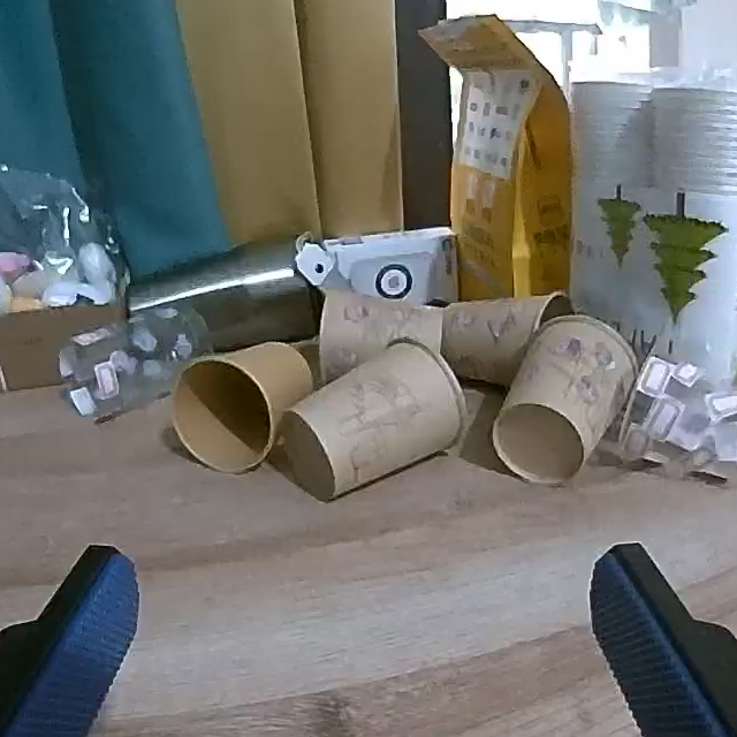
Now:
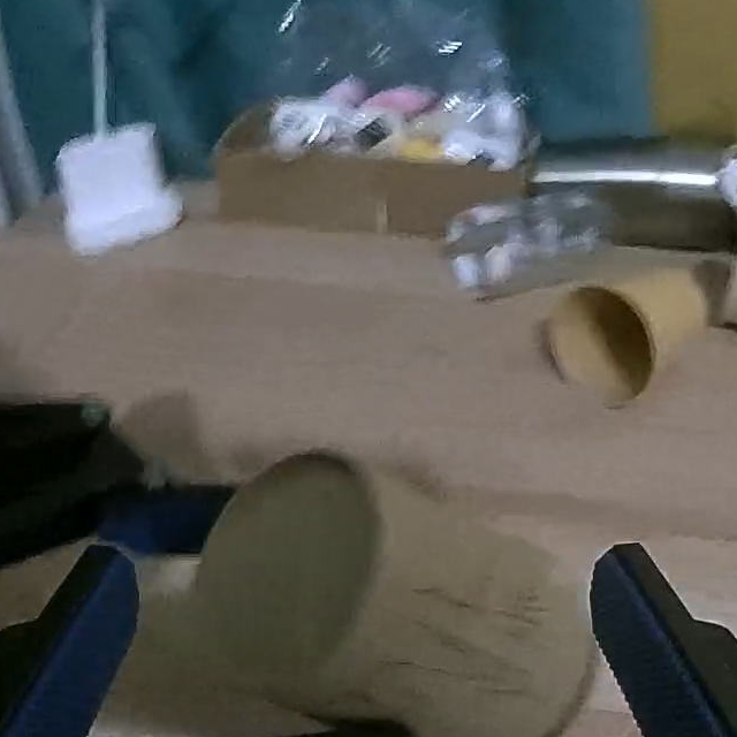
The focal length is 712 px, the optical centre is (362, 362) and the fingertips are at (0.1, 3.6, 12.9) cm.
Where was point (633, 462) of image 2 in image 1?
[269, 504]
